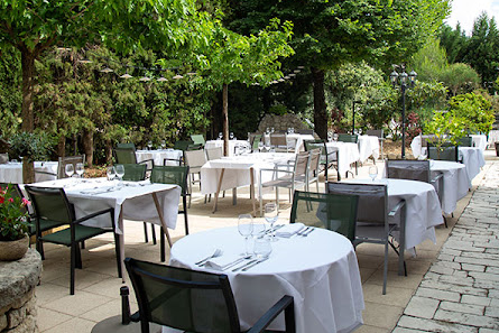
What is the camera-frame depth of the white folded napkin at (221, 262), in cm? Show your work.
Edge pixels: (207, 269), (240, 255)
Physical span across the line of sight: about 19.6 cm
Apparent span = sqrt((240 - 207)^2 + (269 - 255)^2) = 36 px
Focal length: about 480 px
Depth = focal length * physical span / apparent span = 480 * 19.6 / 36 = 261.3 cm
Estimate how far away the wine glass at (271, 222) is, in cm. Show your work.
Edge pixels: (273, 202), (271, 239)
Physical span across the line of sight: about 25.2 cm
Apparent span = sqrt((273 - 271)^2 + (239 - 202)^2) = 37 px
Depth = focal length * physical span / apparent span = 480 * 25.2 / 37 = 326.9 cm
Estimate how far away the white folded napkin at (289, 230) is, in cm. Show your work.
Edge pixels: (275, 237), (301, 223)
Physical span across the line of sight: about 19.6 cm
Apparent span = sqrt((301 - 275)^2 + (237 - 223)^2) = 30 px
Depth = focal length * physical span / apparent span = 480 * 19.6 / 30 = 313.6 cm
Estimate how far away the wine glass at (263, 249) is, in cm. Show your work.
Edge pixels: (263, 236), (263, 260)
Physical span across the line of sight: about 13.1 cm
Apparent span = 260 - 236 = 24 px
Depth = focal length * physical span / apparent span = 480 * 13.1 / 24 = 262.0 cm
